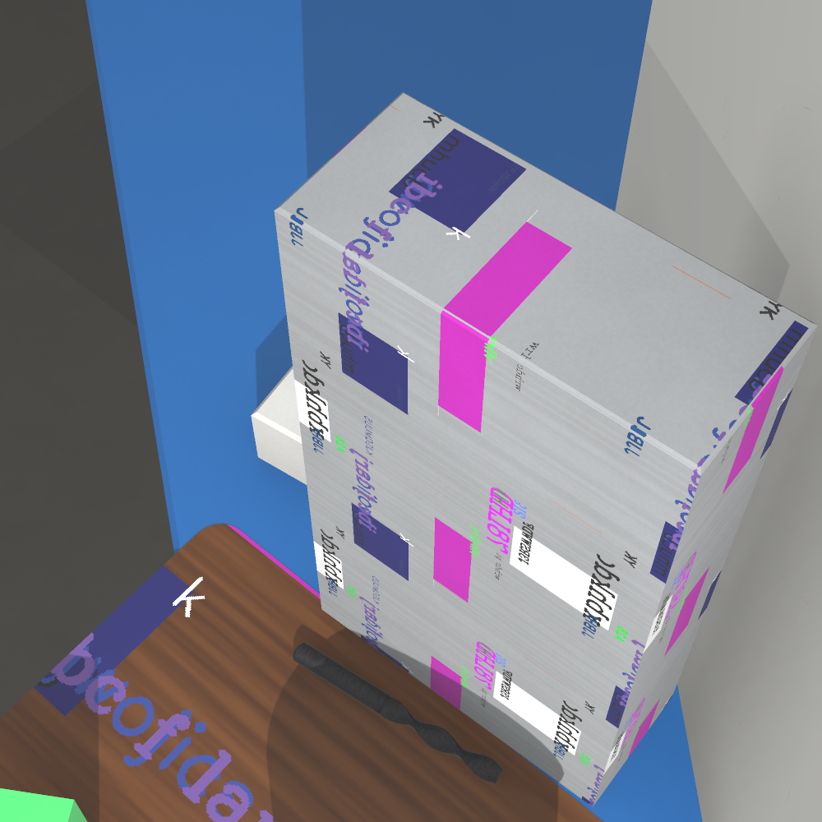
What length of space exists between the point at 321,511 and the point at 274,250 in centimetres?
15.2

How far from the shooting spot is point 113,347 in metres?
1.33

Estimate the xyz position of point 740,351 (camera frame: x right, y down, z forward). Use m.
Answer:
(0.058, -0.010, 0.256)

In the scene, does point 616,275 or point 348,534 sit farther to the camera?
point 348,534

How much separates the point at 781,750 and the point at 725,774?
0.05m

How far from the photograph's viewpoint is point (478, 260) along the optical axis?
0.27 m

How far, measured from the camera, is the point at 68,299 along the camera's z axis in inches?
53.57

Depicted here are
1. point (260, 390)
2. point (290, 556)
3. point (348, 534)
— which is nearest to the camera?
point (348, 534)

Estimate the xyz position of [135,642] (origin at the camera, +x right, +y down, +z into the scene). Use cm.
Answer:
(-7.8, 6.6, 41.6)

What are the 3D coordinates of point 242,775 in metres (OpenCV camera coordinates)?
(-0.046, 0.098, 0.395)

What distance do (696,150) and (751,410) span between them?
118mm

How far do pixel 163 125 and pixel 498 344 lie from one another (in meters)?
0.30

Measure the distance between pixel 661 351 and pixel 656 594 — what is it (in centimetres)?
5.3

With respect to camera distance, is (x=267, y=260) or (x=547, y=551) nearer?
(x=547, y=551)

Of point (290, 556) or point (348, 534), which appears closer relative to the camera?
point (348, 534)

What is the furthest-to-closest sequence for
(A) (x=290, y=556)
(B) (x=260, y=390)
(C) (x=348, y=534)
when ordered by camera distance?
(B) (x=260, y=390)
(A) (x=290, y=556)
(C) (x=348, y=534)

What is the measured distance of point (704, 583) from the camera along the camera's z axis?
32.6 cm

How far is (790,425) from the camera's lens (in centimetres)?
28.8

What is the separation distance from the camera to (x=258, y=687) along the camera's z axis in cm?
40.9

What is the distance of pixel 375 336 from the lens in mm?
284

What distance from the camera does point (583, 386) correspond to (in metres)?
0.25

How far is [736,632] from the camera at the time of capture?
13.41 inches

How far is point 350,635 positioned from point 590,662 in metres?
0.11
